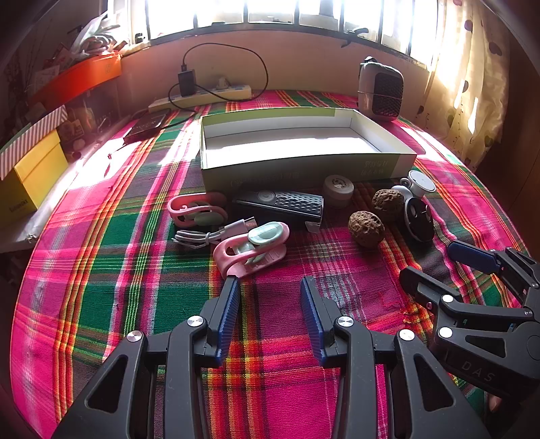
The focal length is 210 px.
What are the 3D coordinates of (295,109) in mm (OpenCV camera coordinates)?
(37, -175, 268)

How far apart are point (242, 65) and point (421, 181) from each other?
54.7 centimetres

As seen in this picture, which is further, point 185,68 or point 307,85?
point 307,85

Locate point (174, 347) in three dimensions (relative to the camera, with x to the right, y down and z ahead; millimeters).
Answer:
(-34, 43, 61)

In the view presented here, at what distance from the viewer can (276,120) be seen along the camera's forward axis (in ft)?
0.90

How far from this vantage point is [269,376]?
92 millimetres

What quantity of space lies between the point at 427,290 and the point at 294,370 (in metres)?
0.10

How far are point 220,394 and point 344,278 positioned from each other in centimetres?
10.7

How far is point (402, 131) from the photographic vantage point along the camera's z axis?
349mm

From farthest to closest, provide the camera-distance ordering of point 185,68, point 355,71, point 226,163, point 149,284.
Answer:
point 355,71, point 185,68, point 226,163, point 149,284

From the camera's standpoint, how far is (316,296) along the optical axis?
0.317 ft

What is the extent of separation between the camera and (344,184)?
0.559 ft

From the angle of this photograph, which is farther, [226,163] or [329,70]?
[329,70]

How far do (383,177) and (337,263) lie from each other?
138 mm

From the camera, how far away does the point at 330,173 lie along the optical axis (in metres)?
0.18

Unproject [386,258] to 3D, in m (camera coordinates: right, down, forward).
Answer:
(0.091, 0.023, 0.142)

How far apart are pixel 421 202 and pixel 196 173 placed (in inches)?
9.00

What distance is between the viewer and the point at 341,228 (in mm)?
162

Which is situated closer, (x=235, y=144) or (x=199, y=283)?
(x=199, y=283)

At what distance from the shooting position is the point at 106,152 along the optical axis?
273 mm

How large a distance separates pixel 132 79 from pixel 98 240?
0.56 m

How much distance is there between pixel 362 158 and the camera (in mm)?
180

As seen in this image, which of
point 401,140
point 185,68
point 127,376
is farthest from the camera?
point 185,68
